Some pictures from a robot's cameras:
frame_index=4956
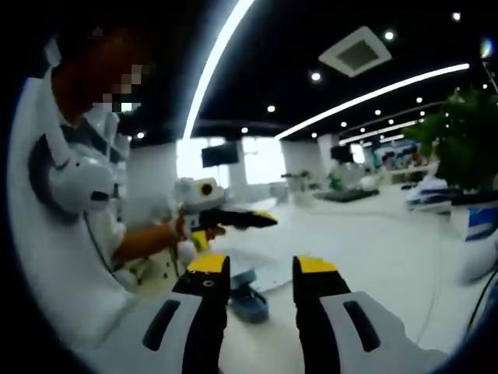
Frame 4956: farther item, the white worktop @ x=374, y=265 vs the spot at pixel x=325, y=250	The spot at pixel x=325, y=250.
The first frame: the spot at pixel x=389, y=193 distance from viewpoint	25 in.
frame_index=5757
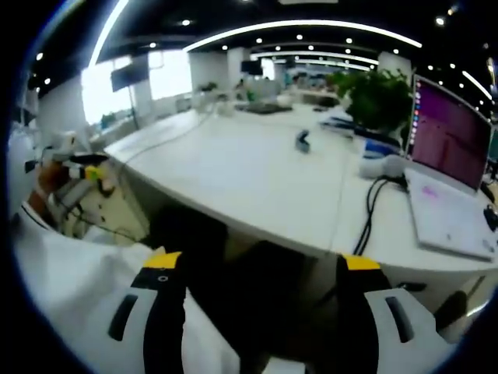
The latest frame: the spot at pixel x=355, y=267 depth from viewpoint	3 in.
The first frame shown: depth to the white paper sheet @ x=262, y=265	10 in.
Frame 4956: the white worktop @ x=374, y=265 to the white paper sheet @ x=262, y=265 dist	7 in.
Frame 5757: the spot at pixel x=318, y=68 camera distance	162 in.
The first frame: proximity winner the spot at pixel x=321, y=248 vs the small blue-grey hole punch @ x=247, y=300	The small blue-grey hole punch @ x=247, y=300.
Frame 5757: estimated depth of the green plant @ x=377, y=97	13 in.
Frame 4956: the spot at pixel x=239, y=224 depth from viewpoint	11 in.
